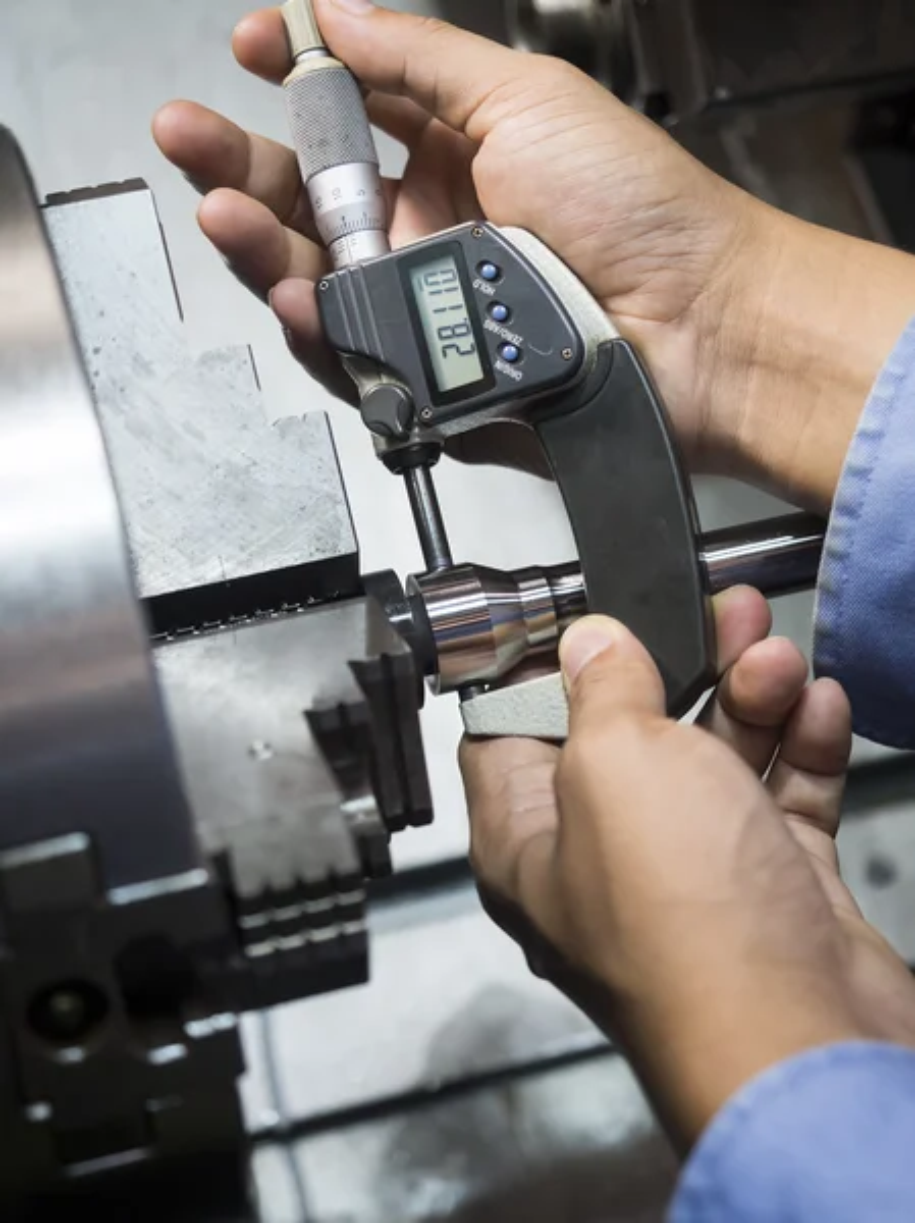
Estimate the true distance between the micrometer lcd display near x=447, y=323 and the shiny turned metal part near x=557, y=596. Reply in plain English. About 6.6 cm, straight-line.
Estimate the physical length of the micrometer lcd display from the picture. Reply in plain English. 2.9 cm or so.
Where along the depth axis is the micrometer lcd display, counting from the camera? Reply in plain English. I'd say 45.5 cm.
